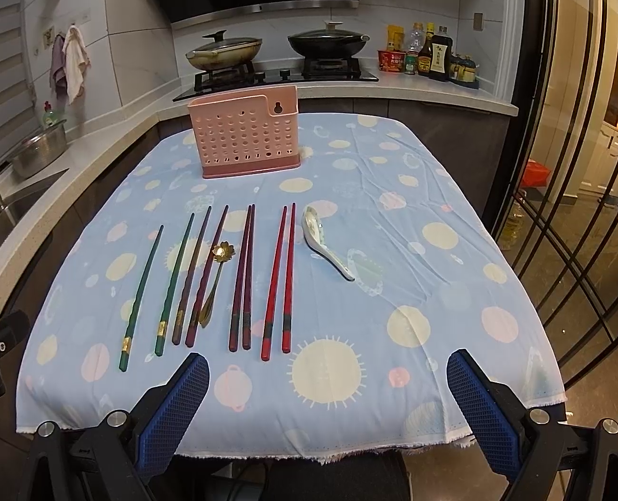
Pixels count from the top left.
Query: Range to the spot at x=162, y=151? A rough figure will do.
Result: 66 cm
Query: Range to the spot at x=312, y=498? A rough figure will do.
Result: 21 cm
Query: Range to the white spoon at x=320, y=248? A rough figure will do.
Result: 35 cm
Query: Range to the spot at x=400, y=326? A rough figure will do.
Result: 27 cm
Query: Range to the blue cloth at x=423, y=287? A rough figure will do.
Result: 31 cm
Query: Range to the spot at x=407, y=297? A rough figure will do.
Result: 30 cm
